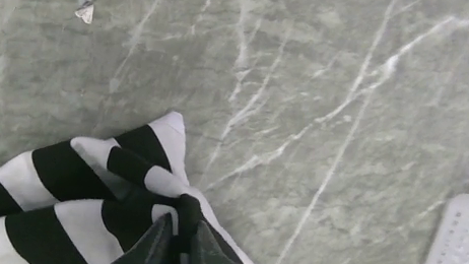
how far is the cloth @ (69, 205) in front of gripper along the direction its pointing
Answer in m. 0.023 m
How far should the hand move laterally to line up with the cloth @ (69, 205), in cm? Left by 5.2 cm
